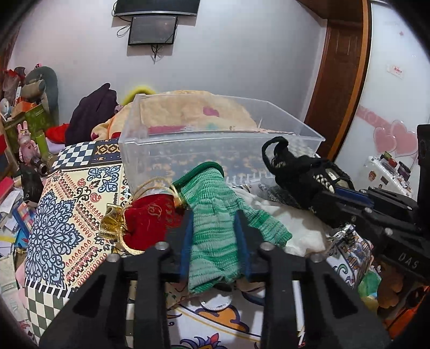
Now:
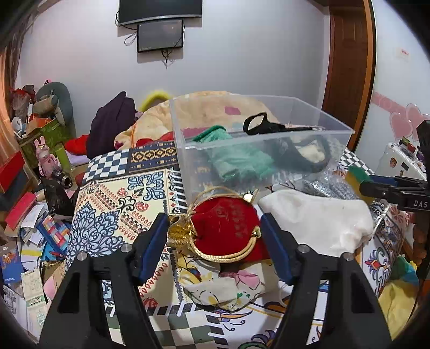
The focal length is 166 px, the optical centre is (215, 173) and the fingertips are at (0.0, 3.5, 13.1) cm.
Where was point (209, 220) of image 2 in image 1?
[139, 217]
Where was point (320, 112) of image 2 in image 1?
[293, 118]
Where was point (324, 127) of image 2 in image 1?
[297, 133]
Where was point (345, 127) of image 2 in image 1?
[315, 135]
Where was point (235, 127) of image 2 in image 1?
[209, 128]
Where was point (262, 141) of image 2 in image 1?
[218, 140]
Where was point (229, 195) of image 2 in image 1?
[170, 194]
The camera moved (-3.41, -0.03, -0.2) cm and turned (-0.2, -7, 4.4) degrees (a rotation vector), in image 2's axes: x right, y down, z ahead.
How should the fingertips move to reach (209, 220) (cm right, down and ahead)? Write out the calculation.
Same point in image 1: (139, 217)
Lens distortion: too large to triangulate
Estimated depth ≈ 11.7 cm
Right of the camera ≈ -0.4 cm
Down from the camera ≈ 3.5 cm
Offset = (right, down, depth) - fingertips = (-0.4, 3.5, 11.7) - (0.0, 3.5, 13.1) = (-0.4, 0.0, -1.4) cm
Between the fingers? yes
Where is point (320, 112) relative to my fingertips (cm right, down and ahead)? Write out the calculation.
Same point in image 1: (293, 118)
Lens distortion: too large to triangulate
Estimated depth ≈ 23.8 cm
Right of the camera ≈ 18.9 cm
Down from the camera ≈ -11.0 cm
Offset = (right, down, depth) - fingertips = (18.9, -11.0, 23.8) - (0.0, 3.5, 13.1) = (18.9, -14.5, 10.7) cm
Between the fingers? no
